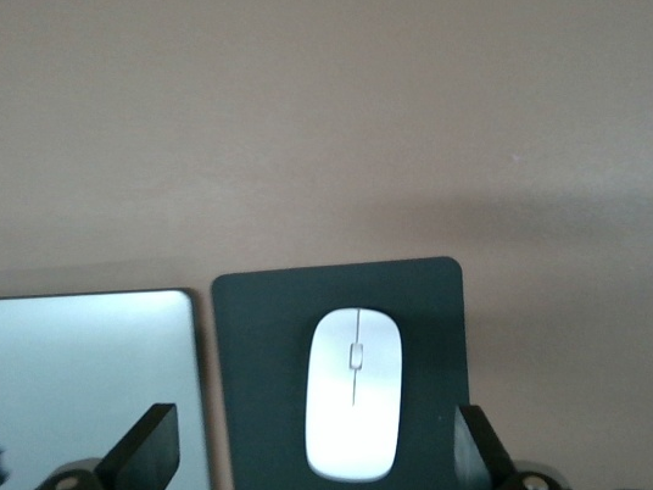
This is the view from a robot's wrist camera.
estimated depth of the spot at pixel column 476, row 128 (cm): 29
the silver laptop at column 73, row 379 to the white mouse at column 355, row 379 dist (cm): 19
the white mouse at column 355, row 379 z-depth (cm): 29
the spot at pixel column 171, row 148 depth value (cm): 31
the spot at pixel column 570, row 269–the spot at pixel column 288, row 57 distance (cm): 22
the silver laptop at column 73, row 379 range from camera (cm): 31
